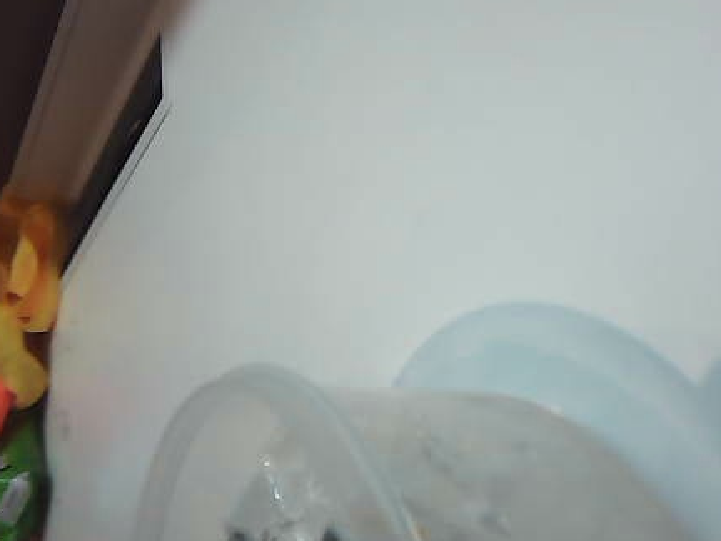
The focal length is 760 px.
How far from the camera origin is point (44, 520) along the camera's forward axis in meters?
0.753

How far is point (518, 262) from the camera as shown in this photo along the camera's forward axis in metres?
0.201

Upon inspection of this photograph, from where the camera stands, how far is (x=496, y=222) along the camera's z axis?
0.209m

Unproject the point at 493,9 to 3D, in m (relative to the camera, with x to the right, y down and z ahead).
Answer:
(0.038, -0.075, 0.217)

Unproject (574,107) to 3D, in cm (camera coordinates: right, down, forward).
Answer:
(5.3, -4.0, 18.7)

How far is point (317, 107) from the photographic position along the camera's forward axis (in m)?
0.307

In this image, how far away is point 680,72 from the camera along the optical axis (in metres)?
0.162

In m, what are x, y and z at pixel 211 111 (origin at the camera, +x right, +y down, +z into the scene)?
(-0.083, -0.089, 0.420)

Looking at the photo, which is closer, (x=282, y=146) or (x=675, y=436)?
(x=675, y=436)

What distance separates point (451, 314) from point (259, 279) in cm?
14.4

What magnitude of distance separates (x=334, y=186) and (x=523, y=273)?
0.111m

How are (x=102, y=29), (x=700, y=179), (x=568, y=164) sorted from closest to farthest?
(x=700, y=179) < (x=568, y=164) < (x=102, y=29)

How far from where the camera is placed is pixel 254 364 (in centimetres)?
33.2

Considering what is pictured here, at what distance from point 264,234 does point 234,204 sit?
44mm

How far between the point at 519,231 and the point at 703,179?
5.4 centimetres

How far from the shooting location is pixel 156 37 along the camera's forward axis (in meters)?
0.529

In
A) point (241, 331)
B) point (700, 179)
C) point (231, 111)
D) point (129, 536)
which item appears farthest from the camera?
point (129, 536)

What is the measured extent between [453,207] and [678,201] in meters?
0.077

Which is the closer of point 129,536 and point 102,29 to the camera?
point 129,536

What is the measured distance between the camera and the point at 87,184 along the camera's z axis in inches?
27.59

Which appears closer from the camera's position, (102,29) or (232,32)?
(232,32)

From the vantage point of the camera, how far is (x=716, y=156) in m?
0.153

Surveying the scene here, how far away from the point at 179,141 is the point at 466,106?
283 mm
